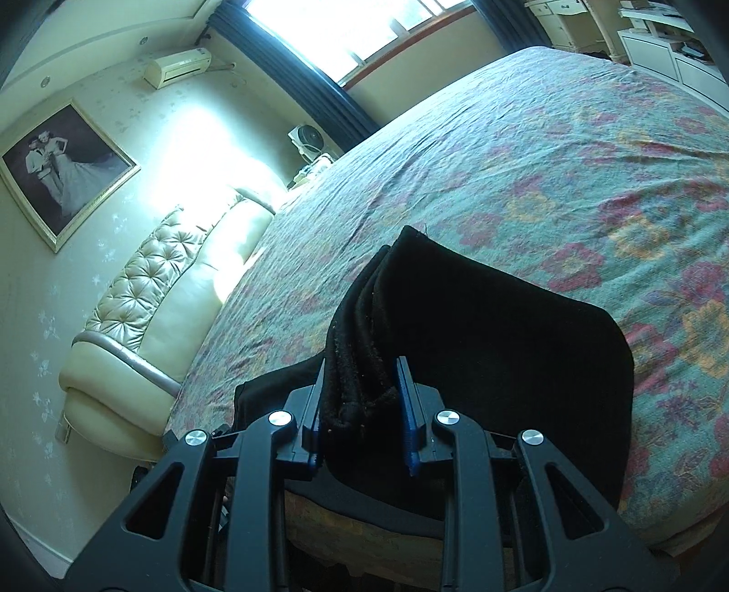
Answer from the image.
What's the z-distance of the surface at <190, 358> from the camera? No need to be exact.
About 112 cm
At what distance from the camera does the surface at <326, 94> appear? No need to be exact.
About 245 cm
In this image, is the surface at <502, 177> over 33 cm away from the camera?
Yes
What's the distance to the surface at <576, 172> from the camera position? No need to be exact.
About 31 cm
